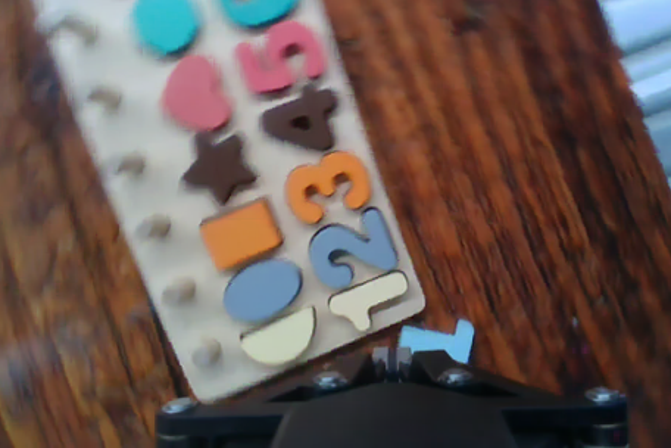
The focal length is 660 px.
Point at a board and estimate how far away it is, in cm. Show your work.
Location: (109, 152)
Endpoints: (97, 165), (344, 74)
Size in the image = √((344 - 97)² + (165 - 74)²) = 263 px
Actual size ≈ 13.8 cm
Depth = focal length · actual size / size in the image = 660 · 13.8 / 263 = 34.6 cm
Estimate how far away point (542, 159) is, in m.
0.39
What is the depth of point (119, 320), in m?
0.39
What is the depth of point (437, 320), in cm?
39.4
